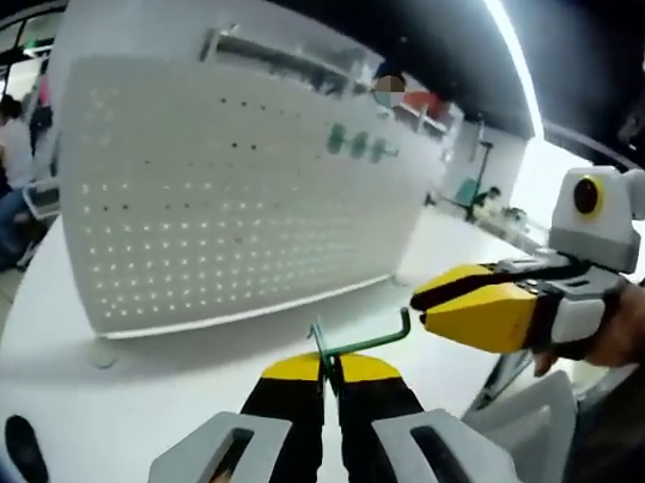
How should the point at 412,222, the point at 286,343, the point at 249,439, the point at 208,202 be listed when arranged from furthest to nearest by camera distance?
the point at 412,222 → the point at 286,343 → the point at 208,202 → the point at 249,439

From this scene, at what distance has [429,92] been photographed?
3.656 meters

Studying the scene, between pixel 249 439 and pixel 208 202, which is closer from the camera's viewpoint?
pixel 249 439

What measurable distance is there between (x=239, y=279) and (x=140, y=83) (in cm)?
30.7

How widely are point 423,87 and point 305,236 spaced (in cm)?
444.6

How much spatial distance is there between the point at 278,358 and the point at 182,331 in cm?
15.9

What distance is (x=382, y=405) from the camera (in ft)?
0.206

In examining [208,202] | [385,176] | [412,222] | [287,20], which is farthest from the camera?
[287,20]

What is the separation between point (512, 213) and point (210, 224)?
13.894ft

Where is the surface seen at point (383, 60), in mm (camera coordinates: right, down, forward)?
(884, -2624, 2931)

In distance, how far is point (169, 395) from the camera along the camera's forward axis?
0.783 ft

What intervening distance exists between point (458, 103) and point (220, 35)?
4218 millimetres

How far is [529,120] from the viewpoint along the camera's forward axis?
3.108 m

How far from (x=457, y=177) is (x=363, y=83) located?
3080 mm

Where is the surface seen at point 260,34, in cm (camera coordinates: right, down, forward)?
(-68.9, -224.6, 201.9)

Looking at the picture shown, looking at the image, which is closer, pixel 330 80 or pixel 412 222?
pixel 412 222

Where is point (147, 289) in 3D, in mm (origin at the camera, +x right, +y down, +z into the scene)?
(-239, 68, 284)

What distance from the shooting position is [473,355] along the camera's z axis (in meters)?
0.435

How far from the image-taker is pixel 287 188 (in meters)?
0.355

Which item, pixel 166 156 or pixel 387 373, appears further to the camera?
pixel 166 156

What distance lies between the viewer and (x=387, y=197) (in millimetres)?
511

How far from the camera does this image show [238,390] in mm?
286

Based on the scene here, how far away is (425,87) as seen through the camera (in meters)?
3.572
